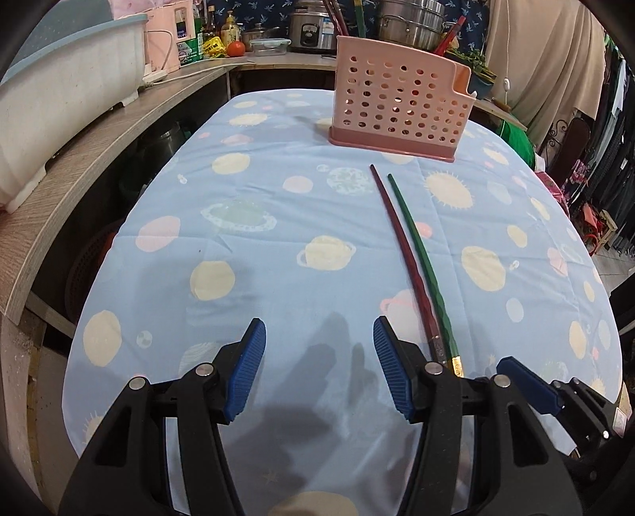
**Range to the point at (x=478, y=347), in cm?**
14.4 cm

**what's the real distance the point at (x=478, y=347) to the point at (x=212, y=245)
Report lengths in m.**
0.223 m

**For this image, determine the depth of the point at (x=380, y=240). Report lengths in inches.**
7.8 in

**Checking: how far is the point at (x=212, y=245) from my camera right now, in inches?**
7.3 in

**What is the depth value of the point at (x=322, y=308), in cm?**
16.1 cm

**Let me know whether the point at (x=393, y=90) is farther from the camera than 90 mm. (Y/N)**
Y

